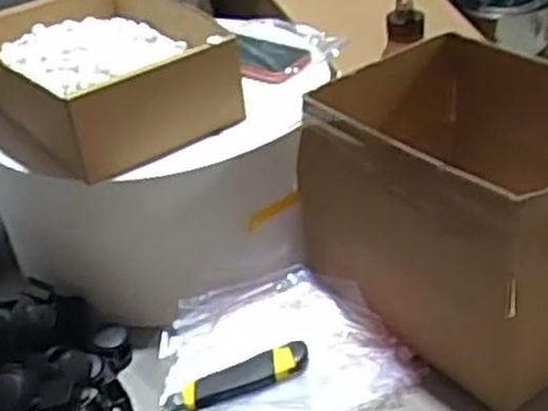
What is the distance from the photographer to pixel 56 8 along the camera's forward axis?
1.039 m

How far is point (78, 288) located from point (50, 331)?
89 millimetres

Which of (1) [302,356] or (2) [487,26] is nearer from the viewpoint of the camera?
(1) [302,356]

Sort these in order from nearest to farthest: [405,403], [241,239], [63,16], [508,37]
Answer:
[405,403] < [241,239] < [63,16] < [508,37]

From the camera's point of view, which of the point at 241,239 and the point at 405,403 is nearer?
the point at 405,403

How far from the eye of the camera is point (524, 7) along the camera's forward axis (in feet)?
4.742

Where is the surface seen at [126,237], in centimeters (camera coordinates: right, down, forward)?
(-15.9, 3.4, 90.5)

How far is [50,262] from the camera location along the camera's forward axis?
36.95 inches

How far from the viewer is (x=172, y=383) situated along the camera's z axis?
876mm

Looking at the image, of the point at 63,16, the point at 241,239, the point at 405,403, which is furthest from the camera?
the point at 63,16

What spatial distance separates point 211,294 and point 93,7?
40.9 cm

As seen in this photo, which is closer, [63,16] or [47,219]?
[47,219]

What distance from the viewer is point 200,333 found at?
0.909m

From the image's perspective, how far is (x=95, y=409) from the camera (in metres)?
0.824

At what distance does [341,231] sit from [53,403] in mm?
348

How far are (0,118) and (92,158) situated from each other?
159mm

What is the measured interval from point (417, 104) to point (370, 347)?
0.976 ft

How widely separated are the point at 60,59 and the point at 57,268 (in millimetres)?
234

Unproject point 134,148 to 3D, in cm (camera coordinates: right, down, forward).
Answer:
(-15.6, -6.4, 93.2)

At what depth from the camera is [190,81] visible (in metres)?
0.898

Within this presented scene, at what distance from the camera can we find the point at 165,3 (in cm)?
103.0

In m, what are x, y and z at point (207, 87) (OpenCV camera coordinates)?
(-0.074, -0.132, 0.928)

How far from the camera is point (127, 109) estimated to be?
86.6 centimetres
